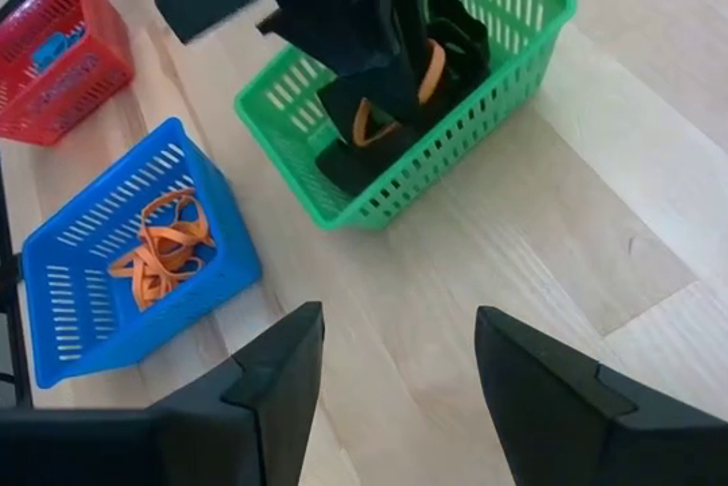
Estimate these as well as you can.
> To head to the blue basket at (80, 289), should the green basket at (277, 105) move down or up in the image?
down
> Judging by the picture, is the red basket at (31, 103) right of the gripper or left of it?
left
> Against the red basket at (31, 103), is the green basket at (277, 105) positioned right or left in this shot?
right
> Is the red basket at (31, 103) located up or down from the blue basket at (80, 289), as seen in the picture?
up
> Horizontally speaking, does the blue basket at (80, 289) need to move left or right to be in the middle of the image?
right
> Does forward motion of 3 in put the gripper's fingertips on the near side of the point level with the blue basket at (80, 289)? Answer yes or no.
Yes.
